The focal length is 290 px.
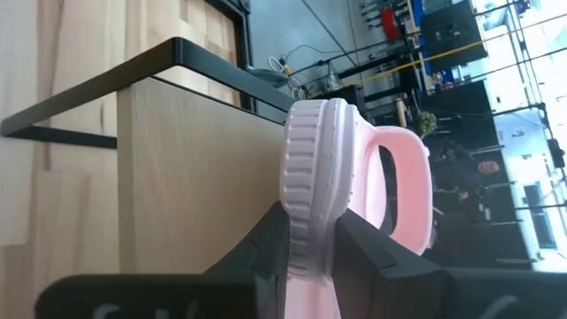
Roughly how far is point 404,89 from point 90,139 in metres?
2.819

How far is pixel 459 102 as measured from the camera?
3.100 metres

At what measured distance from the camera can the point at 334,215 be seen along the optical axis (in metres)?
0.091

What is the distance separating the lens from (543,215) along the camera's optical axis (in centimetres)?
278.8

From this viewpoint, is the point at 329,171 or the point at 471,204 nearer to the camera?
the point at 329,171

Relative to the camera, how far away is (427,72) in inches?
99.19

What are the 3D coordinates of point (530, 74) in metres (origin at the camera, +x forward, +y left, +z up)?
(2.917, -2.549, 0.881)

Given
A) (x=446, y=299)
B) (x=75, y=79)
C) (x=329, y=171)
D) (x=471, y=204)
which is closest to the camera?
(x=446, y=299)

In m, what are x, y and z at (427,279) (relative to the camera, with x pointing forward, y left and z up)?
(0.046, -0.023, -0.019)

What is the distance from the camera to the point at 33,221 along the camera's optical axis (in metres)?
0.194

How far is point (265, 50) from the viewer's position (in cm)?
216.9

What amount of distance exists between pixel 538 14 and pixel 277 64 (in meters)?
2.941

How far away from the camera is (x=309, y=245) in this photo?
93 mm

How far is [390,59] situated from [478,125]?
1.224m

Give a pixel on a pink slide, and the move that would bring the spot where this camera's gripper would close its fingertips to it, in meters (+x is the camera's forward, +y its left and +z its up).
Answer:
(305, 177), offset (-0.014, 0.003, 0.013)

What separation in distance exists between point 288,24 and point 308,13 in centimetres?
65.5

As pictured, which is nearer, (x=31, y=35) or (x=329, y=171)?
(x=329, y=171)

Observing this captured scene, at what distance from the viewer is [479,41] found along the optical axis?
219.9 centimetres
